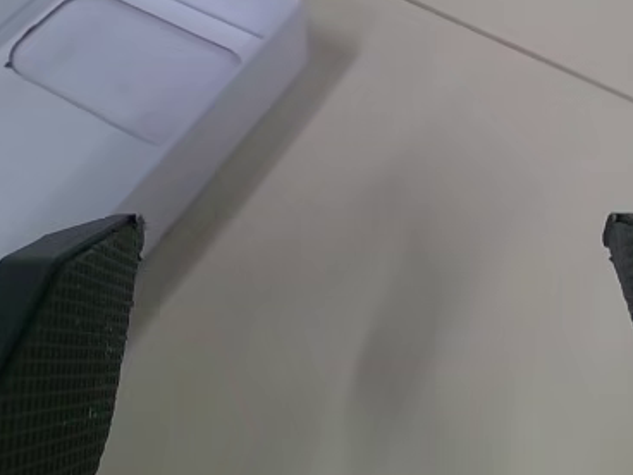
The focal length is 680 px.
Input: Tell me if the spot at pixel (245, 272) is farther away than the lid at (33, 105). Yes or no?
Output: no
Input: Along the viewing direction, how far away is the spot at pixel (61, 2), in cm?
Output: 23.7 cm from the camera.
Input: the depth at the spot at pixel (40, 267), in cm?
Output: Maybe 7.3 cm.
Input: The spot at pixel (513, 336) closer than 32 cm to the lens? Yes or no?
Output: yes
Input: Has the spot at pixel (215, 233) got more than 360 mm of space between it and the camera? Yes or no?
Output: no
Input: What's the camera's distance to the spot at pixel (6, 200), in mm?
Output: It's about 195 mm away.
